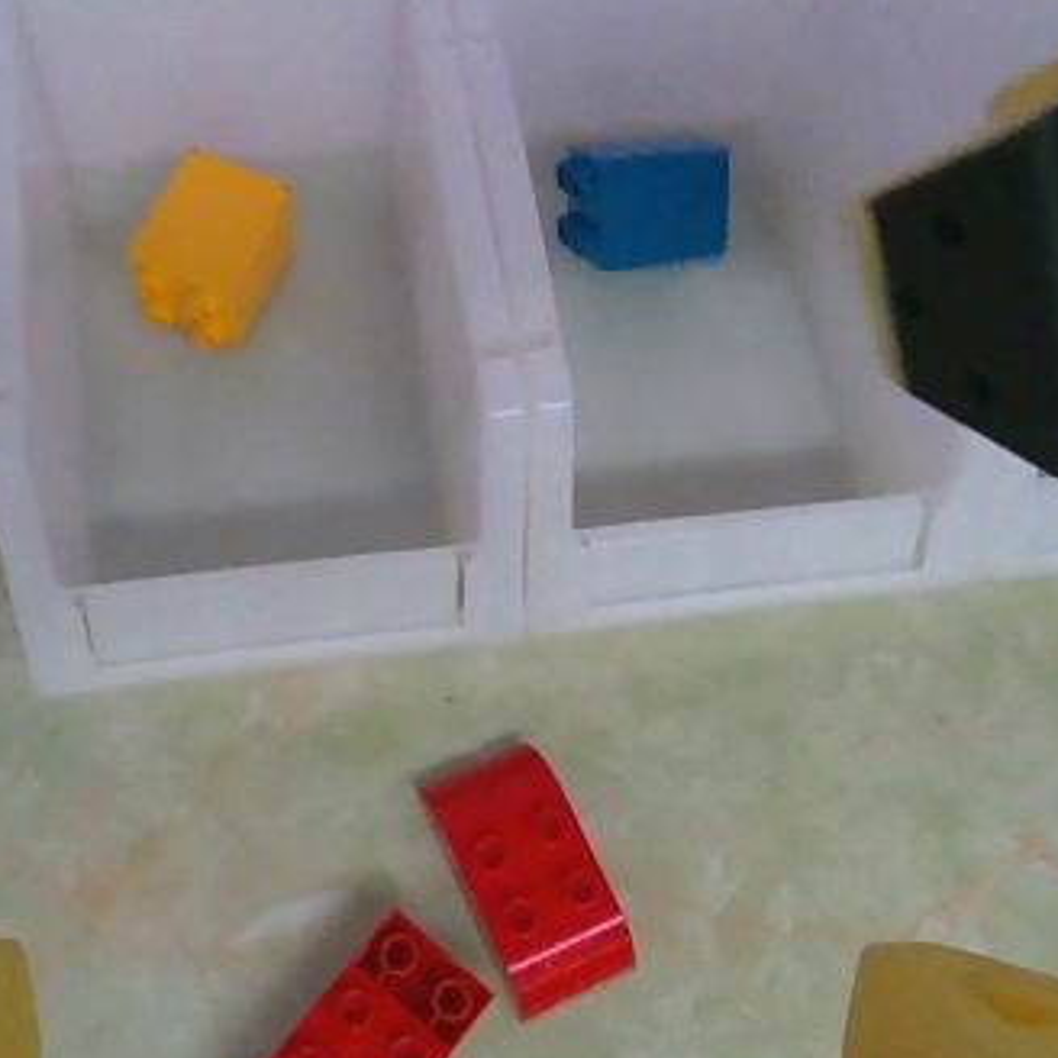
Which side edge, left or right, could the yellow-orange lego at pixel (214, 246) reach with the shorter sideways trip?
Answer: left
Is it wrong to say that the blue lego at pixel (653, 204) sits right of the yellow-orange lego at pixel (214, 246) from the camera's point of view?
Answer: no
